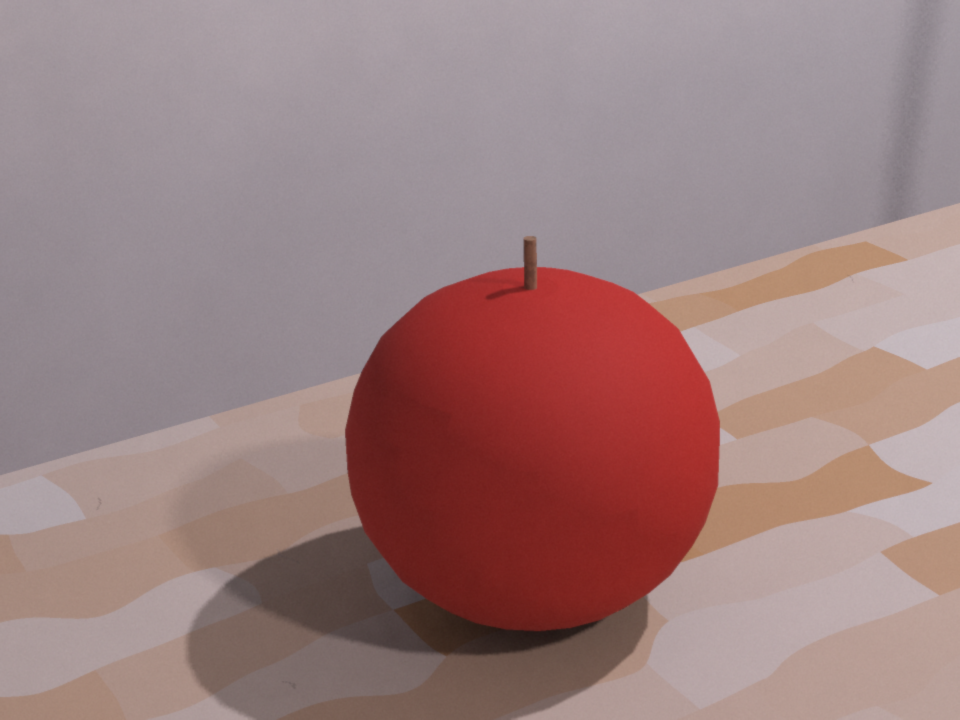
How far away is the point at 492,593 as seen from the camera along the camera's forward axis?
13.31 inches

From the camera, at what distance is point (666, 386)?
33.8 centimetres

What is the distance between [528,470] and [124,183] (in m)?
0.310

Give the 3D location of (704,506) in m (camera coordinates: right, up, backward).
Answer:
(0.043, -0.028, -0.348)

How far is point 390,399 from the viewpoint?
340mm

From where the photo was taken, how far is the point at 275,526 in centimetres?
40.6

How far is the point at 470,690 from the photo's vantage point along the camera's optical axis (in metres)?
0.348

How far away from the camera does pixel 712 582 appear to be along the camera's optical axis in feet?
1.248

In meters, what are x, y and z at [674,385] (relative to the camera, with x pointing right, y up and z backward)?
(0.036, -0.005, -0.340)

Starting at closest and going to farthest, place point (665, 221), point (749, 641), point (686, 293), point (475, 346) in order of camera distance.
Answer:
1. point (475, 346)
2. point (749, 641)
3. point (686, 293)
4. point (665, 221)

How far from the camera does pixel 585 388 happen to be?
33.0cm

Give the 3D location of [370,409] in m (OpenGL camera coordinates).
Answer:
(-0.021, -0.009, -0.346)

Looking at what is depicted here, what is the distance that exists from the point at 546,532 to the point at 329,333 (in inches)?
13.53

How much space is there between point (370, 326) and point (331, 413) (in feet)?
0.716

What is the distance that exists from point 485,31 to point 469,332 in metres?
0.335

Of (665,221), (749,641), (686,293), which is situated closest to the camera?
(749,641)

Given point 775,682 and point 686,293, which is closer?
point 775,682

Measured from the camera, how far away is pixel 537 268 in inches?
14.27

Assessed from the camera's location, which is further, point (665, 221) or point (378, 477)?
point (665, 221)

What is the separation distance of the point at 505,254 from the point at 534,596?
1.204 ft

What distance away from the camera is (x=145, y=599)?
0.380 metres

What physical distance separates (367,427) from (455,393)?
0.022 meters

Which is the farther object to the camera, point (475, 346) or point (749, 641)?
point (749, 641)
